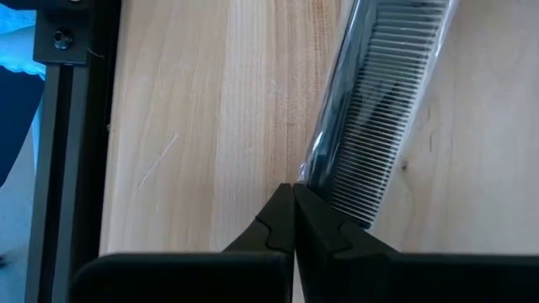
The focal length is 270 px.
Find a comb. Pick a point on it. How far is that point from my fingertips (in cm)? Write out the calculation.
Where the fingertips would meet: at (294, 196), depth ≈ 10.9 cm
Comb: at (396, 30), depth ≈ 8.8 cm
Ahead = object depth - fingertip depth = 8.8 - 10.9 = -2.1 cm
Right of the fingertips ≈ 3.1 cm
Down from the fingertips ≈ -5.7 cm
Distance = sqrt(ahead^2 + right^2 + down^2) = sqrt((-2.1)^2 + 3.1^2 + (-5.7)^2) = 6.8 cm
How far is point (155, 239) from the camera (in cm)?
10.8
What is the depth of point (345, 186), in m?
0.096
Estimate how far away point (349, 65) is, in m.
0.092
